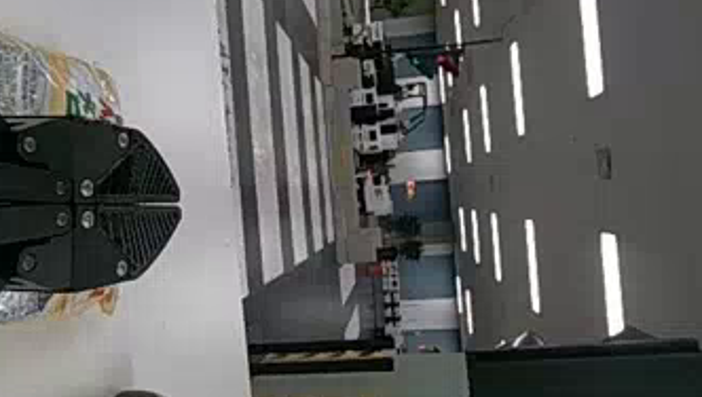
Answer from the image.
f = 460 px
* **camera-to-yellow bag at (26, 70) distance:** 0.22m
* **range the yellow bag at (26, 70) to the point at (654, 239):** 3.81m
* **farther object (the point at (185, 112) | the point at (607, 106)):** The point at (607, 106)
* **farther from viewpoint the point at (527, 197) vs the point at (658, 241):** The point at (527, 197)
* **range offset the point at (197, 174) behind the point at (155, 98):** 0.08m
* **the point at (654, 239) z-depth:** 3.28m
